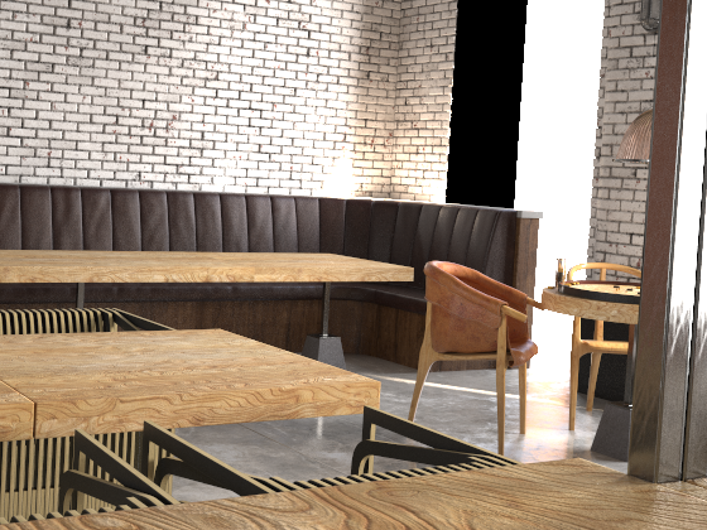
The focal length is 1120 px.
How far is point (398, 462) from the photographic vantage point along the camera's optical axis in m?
5.31

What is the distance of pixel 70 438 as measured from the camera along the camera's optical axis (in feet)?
13.0

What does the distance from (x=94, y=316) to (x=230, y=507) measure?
145 inches

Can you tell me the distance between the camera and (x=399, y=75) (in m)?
9.69

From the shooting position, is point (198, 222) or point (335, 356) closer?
point (335, 356)

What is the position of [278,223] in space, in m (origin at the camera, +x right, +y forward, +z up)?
(-0.58, 8.62, 0.32)

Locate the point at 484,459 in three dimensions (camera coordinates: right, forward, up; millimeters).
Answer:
(292, 2552, -437)

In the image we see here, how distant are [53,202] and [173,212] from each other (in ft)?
2.97

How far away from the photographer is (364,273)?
703cm

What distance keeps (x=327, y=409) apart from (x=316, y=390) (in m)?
0.07

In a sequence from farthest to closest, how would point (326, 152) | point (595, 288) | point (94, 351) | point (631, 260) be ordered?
point (326, 152), point (631, 260), point (595, 288), point (94, 351)

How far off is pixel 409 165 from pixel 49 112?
3113 mm

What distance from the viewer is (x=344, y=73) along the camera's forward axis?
30.9ft

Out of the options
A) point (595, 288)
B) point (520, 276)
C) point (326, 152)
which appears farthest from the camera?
point (326, 152)

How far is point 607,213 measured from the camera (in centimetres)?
725

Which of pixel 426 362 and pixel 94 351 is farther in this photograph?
pixel 426 362

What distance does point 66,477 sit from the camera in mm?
2482

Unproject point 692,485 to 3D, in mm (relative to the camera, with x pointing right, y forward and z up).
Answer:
(347, 1181, -226)

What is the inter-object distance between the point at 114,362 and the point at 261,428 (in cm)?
266

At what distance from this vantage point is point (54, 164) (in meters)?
8.09

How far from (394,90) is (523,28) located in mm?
1204

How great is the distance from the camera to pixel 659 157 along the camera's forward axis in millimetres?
1168

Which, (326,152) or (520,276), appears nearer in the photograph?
(520,276)
